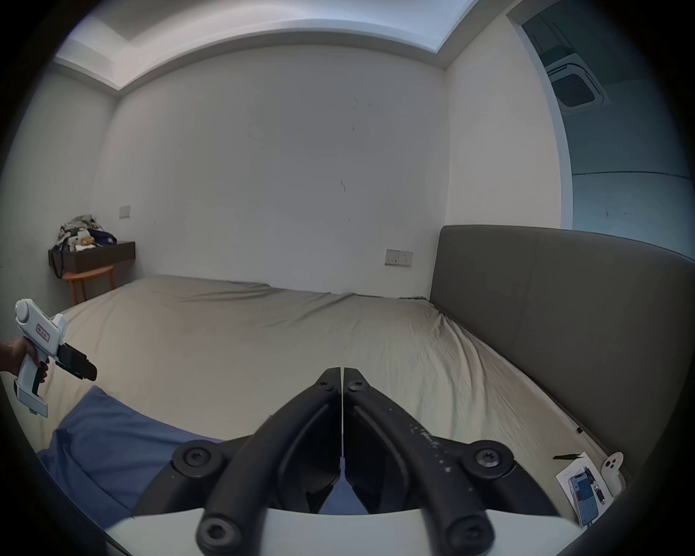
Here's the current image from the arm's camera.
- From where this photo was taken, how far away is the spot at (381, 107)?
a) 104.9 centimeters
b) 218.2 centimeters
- a
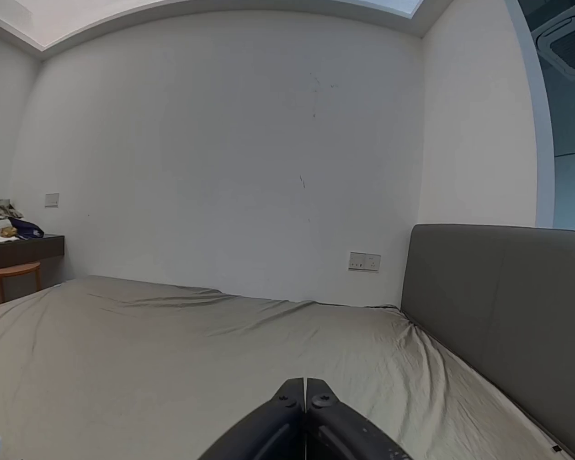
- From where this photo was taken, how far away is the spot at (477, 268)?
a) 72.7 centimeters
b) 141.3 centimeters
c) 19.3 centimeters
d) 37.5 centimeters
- a
